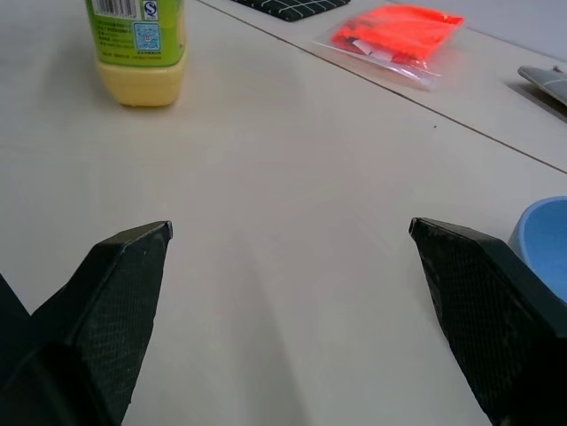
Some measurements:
Point (352, 404) sits 15.0 cm from the camera.
Along the optical axis, point (547, 181) lies beyond point (277, 293) by 10.4 cm.
Comparing how far point (446, 314) and point (197, 374) are from the camera, the farther is point (197, 374).
Point (277, 293) lies at a distance from point (278, 387) of about 4.8 cm.
